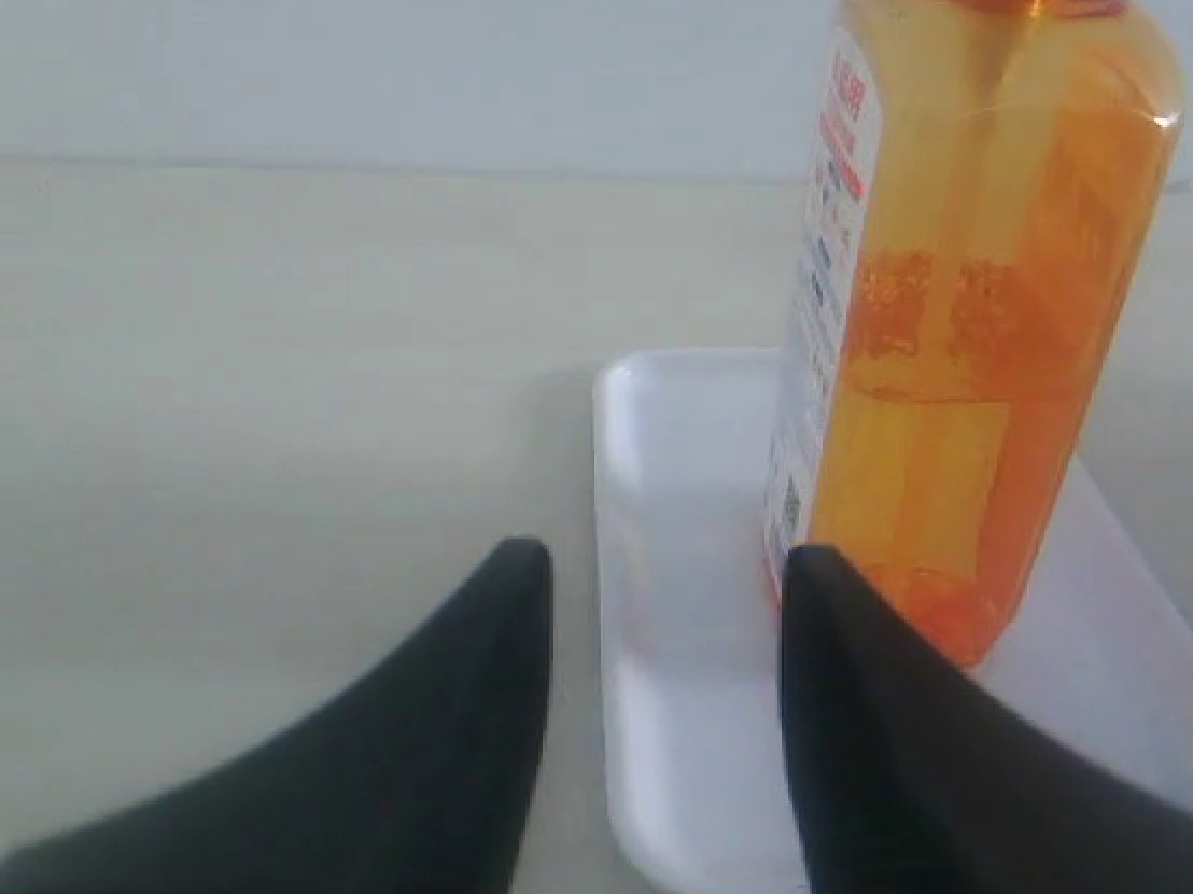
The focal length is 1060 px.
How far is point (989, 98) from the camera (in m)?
0.247
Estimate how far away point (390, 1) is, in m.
0.618
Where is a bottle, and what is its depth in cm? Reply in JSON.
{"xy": [1002, 117], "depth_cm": 24.8}
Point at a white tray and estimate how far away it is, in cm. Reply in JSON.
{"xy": [1099, 658], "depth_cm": 35.8}
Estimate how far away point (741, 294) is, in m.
0.565
